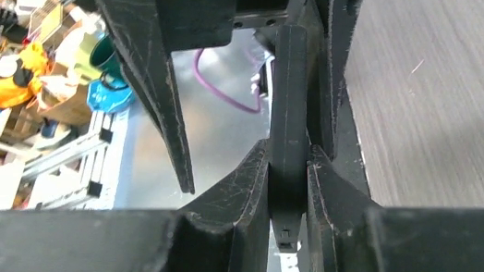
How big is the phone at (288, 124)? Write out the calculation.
Actual size ≈ 9.2 cm
Endpoints: (286, 251), (291, 24)
Size in pixels = √((291 − 286)² + (251 − 24)²) = 227 px
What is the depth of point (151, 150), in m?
0.668
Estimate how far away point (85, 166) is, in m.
0.722
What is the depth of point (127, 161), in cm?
68.8
